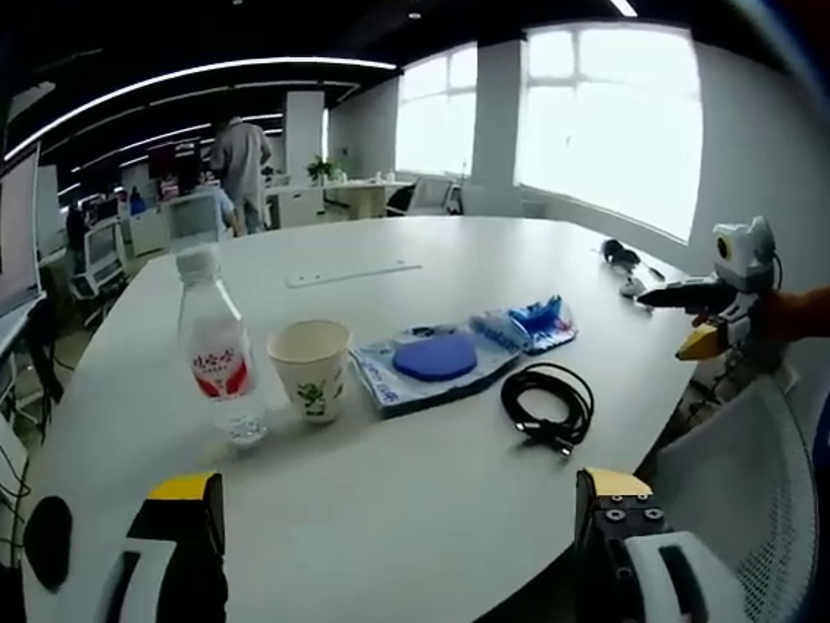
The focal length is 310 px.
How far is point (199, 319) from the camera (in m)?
0.191
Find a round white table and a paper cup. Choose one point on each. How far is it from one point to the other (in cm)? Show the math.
Round white table: at (375, 513), depth: about 21.0 cm
Paper cup: at (310, 369), depth: about 24.2 cm
Offset in the image plane: about 11.9 cm
Depth offset = 24.2 - 21.0 = 3.2 cm
Total distance = sqrt(offset in the image plane^2 + depth offset^2) = sqrt(11.9^2 + 3.2^2) = 12.3 cm
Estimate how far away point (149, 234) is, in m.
3.234
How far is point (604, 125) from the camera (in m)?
1.524
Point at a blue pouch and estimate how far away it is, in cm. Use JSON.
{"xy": [525, 323], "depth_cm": 41.8}
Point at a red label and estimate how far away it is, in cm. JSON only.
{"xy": [222, 357], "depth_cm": 20.6}
